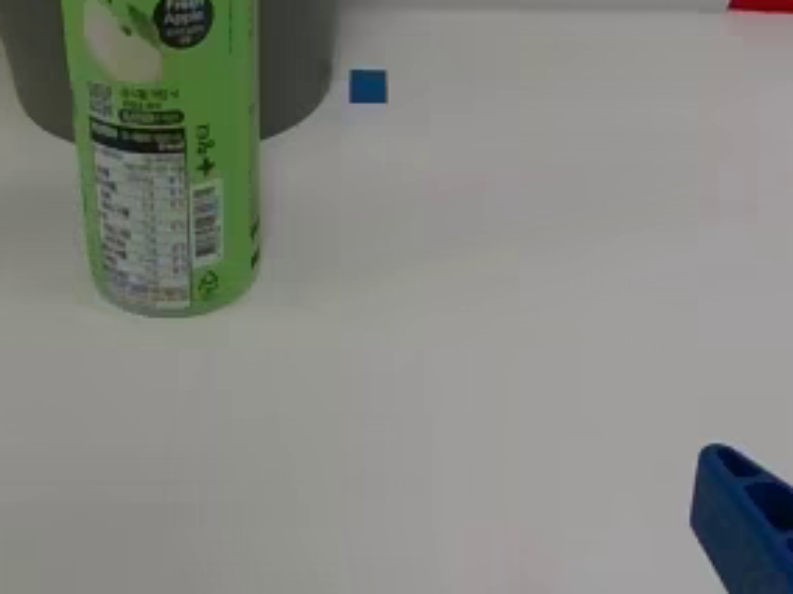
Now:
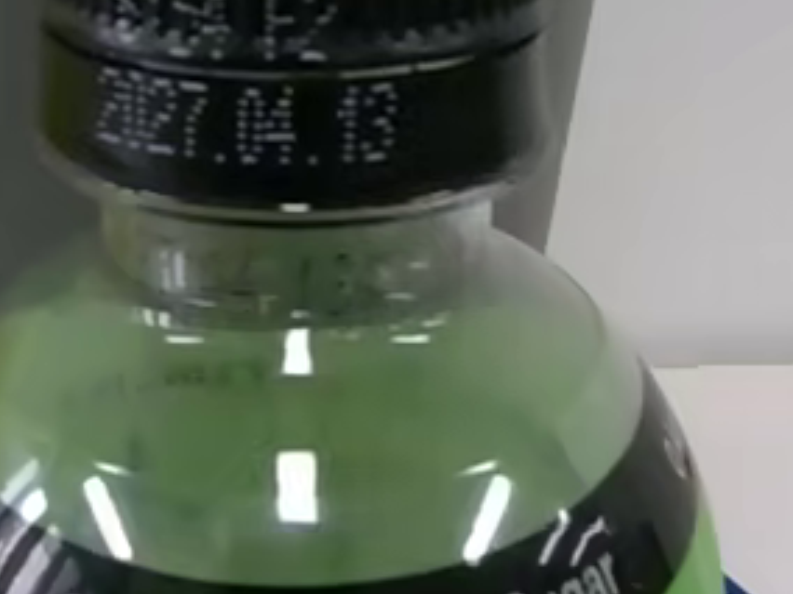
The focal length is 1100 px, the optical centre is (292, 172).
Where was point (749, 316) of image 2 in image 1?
out of view
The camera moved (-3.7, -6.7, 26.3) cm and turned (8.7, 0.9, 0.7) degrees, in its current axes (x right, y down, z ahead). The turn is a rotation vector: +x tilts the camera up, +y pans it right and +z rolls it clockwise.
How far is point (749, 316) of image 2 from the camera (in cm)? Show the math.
Match in image 1: out of view, so can't triangulate
Depth by eye ~ 38.8 cm
